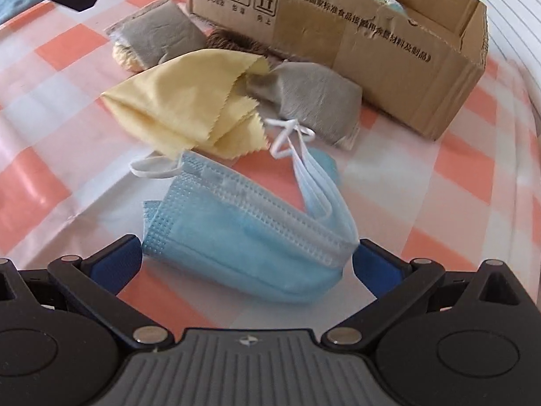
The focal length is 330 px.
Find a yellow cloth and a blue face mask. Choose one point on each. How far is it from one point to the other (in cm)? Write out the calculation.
Yellow cloth: at (187, 103), depth ≈ 18.2 cm
Blue face mask: at (219, 226), depth ≈ 12.9 cm
Offset across the image ≈ 6.3 cm
Depth offset = 18.2 - 12.9 = 5.3 cm
Straight-line distance = √(offset across the image² + depth offset²) = √(6.3² + 5.3²) = 8.2 cm
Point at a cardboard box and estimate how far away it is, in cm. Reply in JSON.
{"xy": [417, 67], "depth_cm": 19.0}
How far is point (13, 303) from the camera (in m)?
0.06
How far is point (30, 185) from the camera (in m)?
0.16
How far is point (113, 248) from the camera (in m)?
0.12
